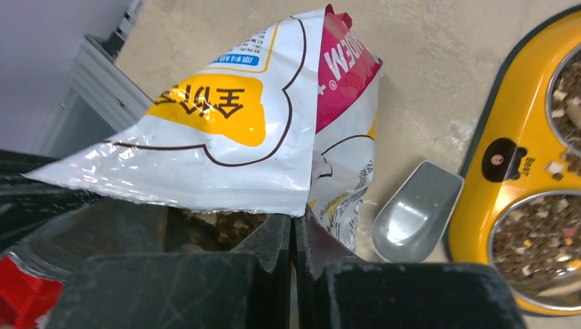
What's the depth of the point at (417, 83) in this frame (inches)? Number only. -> 15.1
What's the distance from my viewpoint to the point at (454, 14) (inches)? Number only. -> 14.2
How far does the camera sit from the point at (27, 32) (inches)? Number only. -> 17.6
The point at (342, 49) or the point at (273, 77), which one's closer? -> point at (273, 77)
